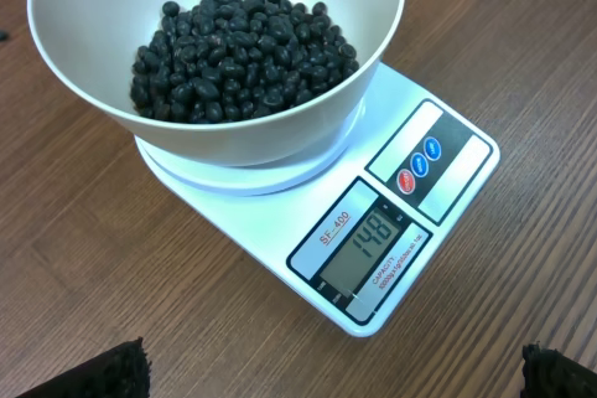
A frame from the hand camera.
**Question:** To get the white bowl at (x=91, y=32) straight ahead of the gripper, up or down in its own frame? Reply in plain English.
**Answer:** For pointing at the white bowl at (x=91, y=32), the required vertical shift in the end effector's frame is up.

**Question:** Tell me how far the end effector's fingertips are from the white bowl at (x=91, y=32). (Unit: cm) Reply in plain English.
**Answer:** From the fingertips, the distance to the white bowl comes to 21.6 cm.

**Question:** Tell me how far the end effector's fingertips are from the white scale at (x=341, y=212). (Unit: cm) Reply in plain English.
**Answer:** Right now, the white scale is 14.1 cm from the gripper tips.

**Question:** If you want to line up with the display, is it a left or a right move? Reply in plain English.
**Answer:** For alignment with the display, the direction of travel is right.

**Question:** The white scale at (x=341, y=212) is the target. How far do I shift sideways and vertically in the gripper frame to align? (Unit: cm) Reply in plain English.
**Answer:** To center the white scale at (x=341, y=212) on the tool axis, the gripper moves 0.1 cm to the left and 2.3 cm down.

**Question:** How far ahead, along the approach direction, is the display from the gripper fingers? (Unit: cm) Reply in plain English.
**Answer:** Along the gripper's pointing direction, the display lies ahead of the fingertips by 12.8 cm.

